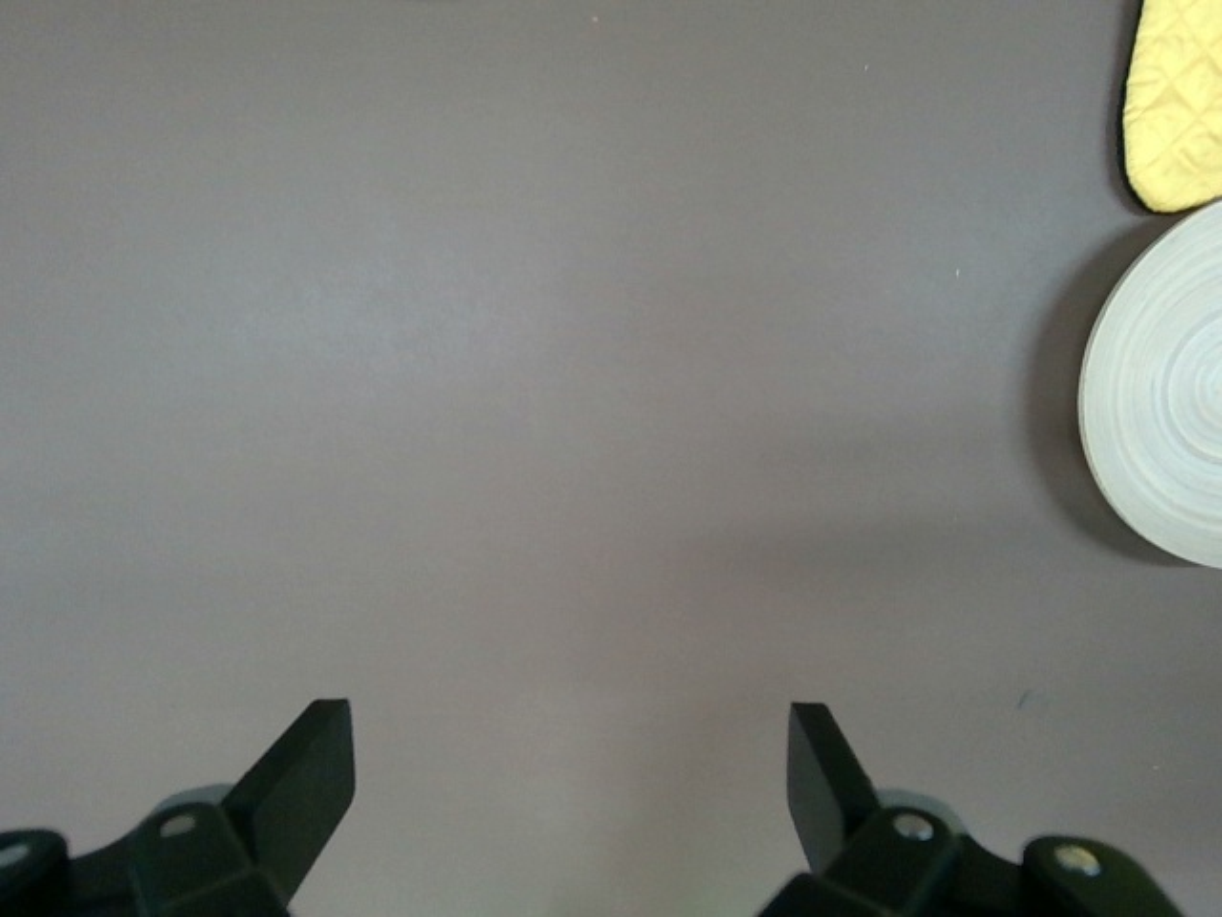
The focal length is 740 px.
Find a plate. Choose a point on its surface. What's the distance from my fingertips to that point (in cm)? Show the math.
Where the fingertips would meet: at (570, 746), depth ≈ 16.4 cm
Plate: at (1152, 367), depth ≈ 59.5 cm
Forward = object depth - fingertip depth = 59.5 - 16.4 = 43.1 cm
Right of the fingertips ≈ 44.4 cm
Down from the fingertips ≈ -14.3 cm
Straight-line distance = sqrt(forward^2 + right^2 + down^2) = sqrt(43.1^2 + 44.4^2 + (-14.3)^2) = 63.5 cm
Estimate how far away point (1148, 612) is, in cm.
64.3
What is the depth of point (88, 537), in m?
0.64
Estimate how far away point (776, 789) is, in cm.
66.8
